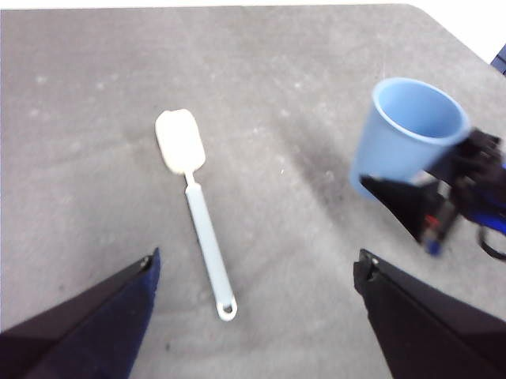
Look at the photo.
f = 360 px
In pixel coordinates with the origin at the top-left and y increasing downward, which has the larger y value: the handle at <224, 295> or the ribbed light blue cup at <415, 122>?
the handle
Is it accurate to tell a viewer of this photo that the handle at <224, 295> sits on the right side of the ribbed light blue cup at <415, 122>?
no
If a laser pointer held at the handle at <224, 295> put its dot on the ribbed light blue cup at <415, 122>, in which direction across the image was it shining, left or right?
right
